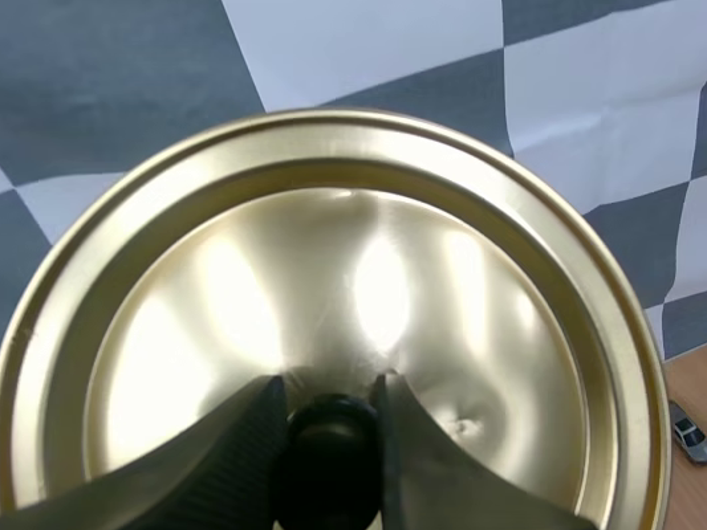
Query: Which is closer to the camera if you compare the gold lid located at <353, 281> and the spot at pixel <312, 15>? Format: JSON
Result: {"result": "gold lid located at <353, 281>"}
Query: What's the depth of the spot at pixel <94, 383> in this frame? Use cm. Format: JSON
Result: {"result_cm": 15.2}
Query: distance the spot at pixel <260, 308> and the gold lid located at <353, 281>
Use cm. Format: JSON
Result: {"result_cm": 2.8}
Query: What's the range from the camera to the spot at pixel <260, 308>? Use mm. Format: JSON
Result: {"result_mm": 150}
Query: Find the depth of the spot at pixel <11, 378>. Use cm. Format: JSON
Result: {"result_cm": 14.1}
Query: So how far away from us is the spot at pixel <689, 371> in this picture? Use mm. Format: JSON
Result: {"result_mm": 541}
